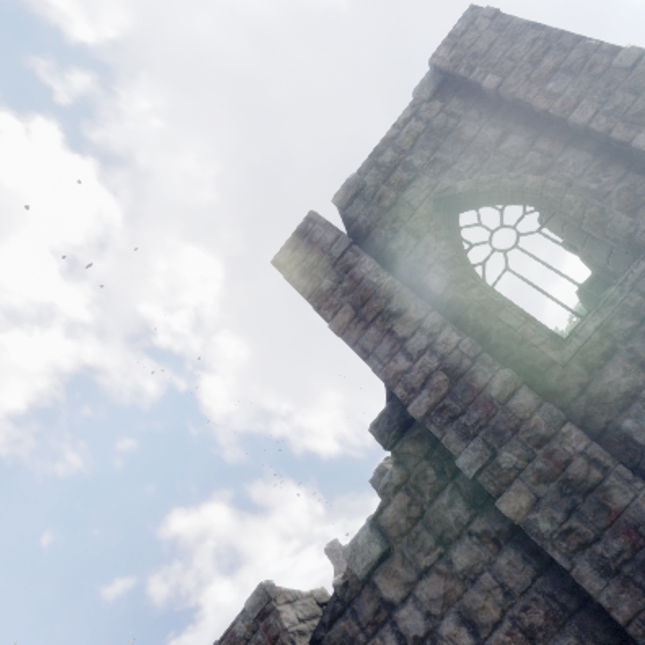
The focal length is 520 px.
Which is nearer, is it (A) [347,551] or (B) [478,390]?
(B) [478,390]

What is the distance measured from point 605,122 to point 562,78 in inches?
42.6

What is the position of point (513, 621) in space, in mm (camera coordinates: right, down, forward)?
(2261, 3437, 6423)

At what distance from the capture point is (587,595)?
606 centimetres

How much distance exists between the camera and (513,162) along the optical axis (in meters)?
7.84

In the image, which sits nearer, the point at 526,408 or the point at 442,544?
the point at 526,408

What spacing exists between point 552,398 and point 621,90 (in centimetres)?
439

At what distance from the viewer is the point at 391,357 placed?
308 inches

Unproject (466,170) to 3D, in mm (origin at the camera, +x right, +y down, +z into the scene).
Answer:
(2401, -2539, 8278)

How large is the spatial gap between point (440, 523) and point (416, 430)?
123cm

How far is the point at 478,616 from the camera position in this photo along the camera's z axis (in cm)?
665

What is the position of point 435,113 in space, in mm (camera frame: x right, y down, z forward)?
(2061, -3790, 8938)

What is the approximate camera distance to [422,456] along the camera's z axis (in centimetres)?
753

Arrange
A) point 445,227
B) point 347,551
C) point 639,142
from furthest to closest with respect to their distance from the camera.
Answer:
point 445,227 > point 347,551 > point 639,142

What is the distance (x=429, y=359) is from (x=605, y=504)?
106 inches

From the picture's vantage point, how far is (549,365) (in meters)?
6.82

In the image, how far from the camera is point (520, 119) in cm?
797

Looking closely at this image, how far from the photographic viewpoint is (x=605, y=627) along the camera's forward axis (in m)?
5.92

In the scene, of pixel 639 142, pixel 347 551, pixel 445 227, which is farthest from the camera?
pixel 445 227

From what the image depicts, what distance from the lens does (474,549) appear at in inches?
269

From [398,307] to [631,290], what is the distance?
124 inches

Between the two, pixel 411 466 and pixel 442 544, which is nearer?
pixel 442 544

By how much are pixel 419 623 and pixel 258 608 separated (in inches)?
96.4
